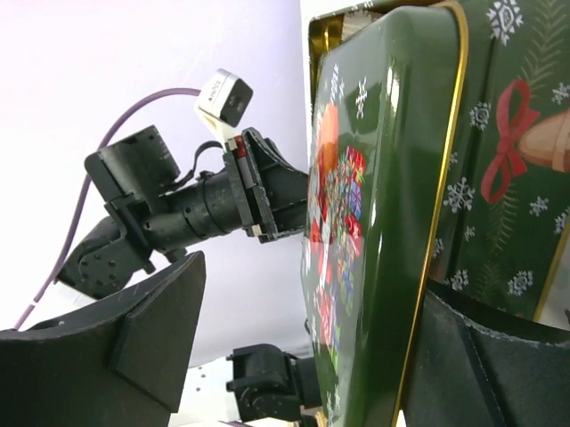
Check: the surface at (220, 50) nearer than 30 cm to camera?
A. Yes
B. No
B
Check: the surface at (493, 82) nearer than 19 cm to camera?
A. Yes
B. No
A
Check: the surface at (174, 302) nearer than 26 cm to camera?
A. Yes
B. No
A
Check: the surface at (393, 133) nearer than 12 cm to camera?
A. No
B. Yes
B
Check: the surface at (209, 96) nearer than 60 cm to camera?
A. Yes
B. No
A
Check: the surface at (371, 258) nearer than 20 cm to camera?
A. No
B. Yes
B
